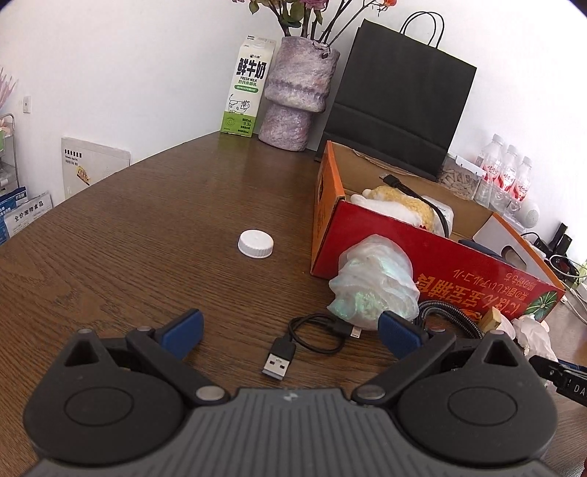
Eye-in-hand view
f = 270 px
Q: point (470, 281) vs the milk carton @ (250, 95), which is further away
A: The milk carton @ (250, 95), I'd say.
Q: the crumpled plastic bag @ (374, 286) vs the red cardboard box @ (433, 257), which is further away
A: The red cardboard box, I'd say.
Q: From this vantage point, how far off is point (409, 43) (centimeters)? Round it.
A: Looks like 40 centimeters.
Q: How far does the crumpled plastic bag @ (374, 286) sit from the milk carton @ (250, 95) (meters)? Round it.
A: My estimate is 0.52 meters.
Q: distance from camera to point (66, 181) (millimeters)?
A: Roughly 843 millimeters from the viewpoint.
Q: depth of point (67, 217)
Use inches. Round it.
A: Estimated at 8 inches.
